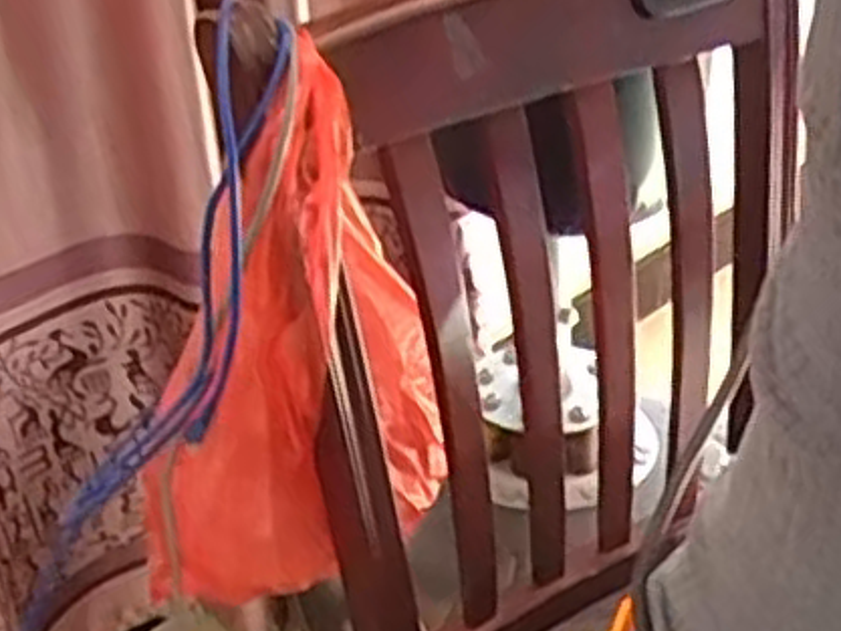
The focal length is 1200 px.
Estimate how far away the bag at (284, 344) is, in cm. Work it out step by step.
Opposite edges: (337, 79), (155, 599)
Physical size ≈ 32.5 cm
Apparent size = √((337 - 155)² + (599 - 79)²) = 551 px
Depth = focal length × physical size / apparent size = 1200 × 32.5 / 551 = 70.8 cm
